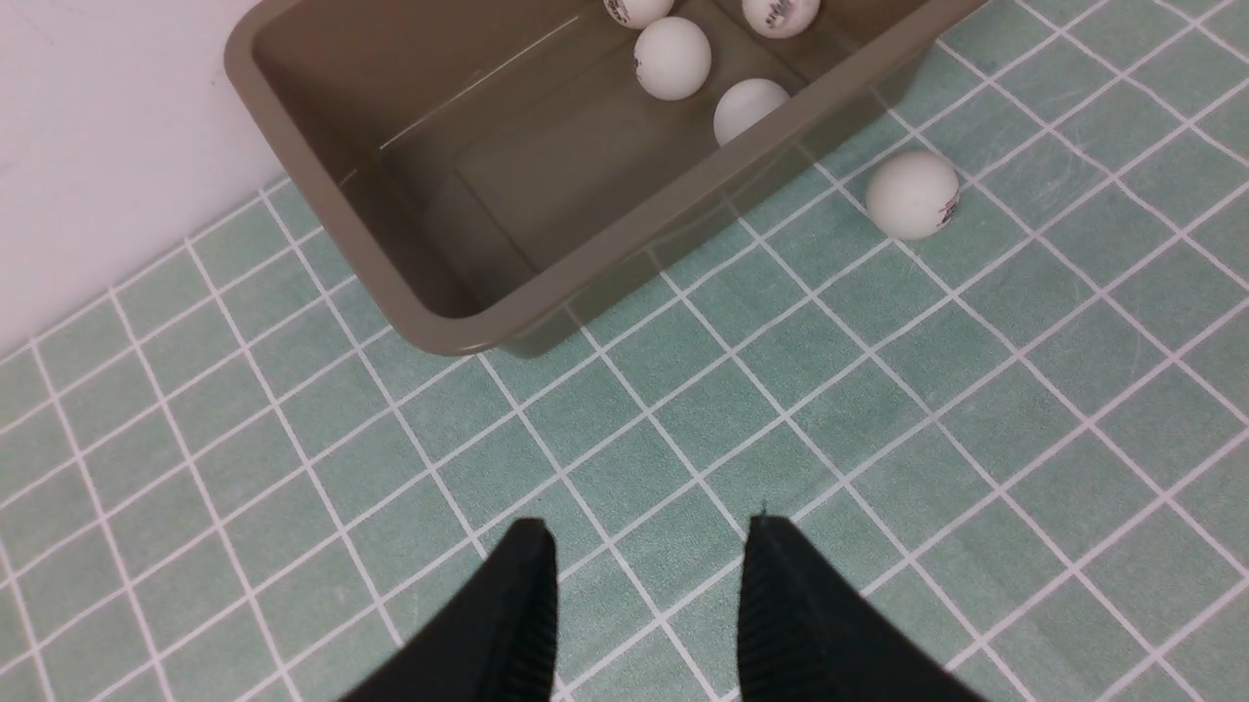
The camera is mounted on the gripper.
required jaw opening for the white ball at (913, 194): 40 mm
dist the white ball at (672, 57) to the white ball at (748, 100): 53 mm
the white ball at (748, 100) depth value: 418 mm
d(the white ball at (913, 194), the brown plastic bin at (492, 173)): 217 mm
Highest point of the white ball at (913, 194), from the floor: 38 mm
